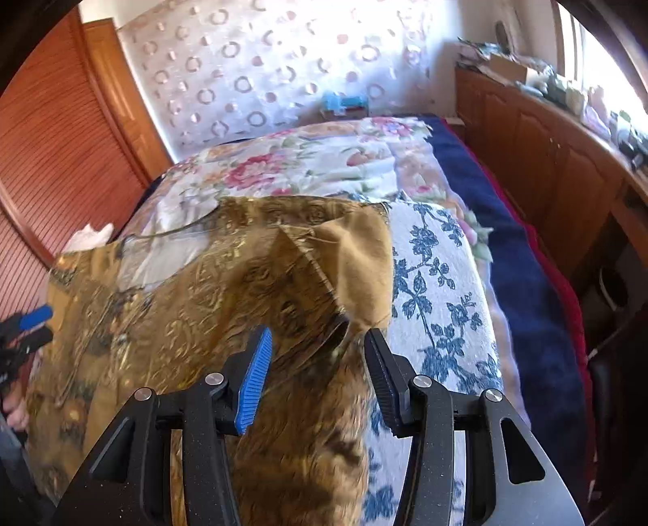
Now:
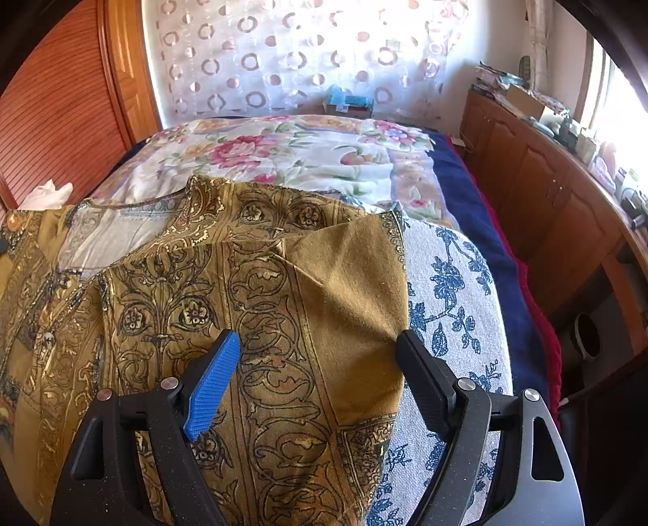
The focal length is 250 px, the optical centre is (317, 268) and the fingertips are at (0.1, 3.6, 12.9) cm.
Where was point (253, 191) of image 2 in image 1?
[271, 203]
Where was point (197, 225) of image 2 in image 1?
[234, 236]
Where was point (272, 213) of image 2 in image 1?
[290, 217]
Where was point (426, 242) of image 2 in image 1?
[405, 216]
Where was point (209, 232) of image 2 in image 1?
[245, 239]
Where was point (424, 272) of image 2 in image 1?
[404, 237]
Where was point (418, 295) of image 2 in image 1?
[400, 254]
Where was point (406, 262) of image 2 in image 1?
[390, 233]
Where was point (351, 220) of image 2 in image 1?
[345, 212]
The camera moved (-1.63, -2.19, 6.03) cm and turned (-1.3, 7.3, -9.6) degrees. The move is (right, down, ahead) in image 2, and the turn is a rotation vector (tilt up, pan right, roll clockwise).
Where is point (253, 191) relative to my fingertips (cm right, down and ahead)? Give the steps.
In image 1: (271, 203)
Lens distortion: small
Without the rotation = (271, 203) rotated by (1.3, -7.3, 9.6) degrees = (249, 185)
Parallax in y = 185 - 191 = -6 px, too small to triangulate
Estimated depth ≈ 18.0 cm
Right of the camera ≈ -4.9 cm
Down from the camera ≈ -5.8 cm
From the fingertips = (right, down, depth) - fingertips = (-4.9, -5.8, 18.0) - (0.1, 3.6, 12.9) = (-5.0, -9.4, 5.1) cm
Between the fingers? no
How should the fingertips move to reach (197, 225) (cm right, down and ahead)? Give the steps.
In image 1: (234, 236)
Lens distortion: too large to triangulate
Estimated depth ≈ 17.2 cm
Right of the camera ≈ -9.1 cm
Down from the camera ≈ -3.3 cm
From the fingertips = (right, down, depth) - fingertips = (-9.1, -3.3, 17.2) - (0.1, 3.6, 12.9) = (-9.2, -6.9, 4.3) cm
Between the fingers? no
